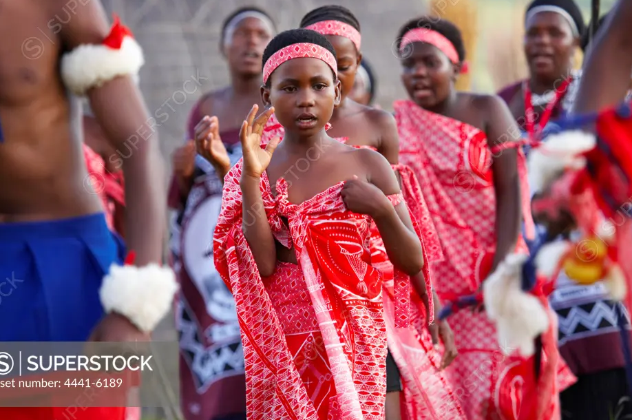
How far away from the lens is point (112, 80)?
7.69 metres

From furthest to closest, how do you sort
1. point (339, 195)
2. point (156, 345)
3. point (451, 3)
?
point (451, 3) > point (156, 345) > point (339, 195)

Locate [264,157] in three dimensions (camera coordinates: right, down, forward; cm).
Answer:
(-19, -19, 823)

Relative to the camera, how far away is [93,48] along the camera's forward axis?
7.62 m

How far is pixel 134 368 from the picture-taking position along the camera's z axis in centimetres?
737

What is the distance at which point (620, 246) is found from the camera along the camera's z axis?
20.2 feet

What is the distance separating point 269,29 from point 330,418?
6138 mm

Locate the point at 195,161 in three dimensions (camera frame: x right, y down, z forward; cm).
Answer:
(-76, -31, 1415)

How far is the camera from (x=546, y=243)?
629cm

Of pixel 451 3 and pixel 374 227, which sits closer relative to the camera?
pixel 374 227

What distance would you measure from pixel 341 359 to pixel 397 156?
2054mm

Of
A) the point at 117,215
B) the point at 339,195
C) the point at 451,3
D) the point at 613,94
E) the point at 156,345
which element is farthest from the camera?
the point at 451,3

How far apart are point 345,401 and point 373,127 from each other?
6.98 feet

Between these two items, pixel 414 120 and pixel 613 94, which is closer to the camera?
pixel 613 94

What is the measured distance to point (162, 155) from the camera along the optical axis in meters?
23.6

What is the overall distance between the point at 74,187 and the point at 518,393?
11.3 feet

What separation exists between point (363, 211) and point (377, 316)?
72 cm

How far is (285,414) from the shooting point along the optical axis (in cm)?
844

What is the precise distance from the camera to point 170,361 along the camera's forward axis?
1907 cm

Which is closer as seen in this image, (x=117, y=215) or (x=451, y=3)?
(x=117, y=215)

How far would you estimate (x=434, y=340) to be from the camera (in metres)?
10.1

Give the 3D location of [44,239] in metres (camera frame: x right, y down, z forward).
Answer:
(-0.95, 0.10, 7.78)

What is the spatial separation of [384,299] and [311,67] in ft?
4.18
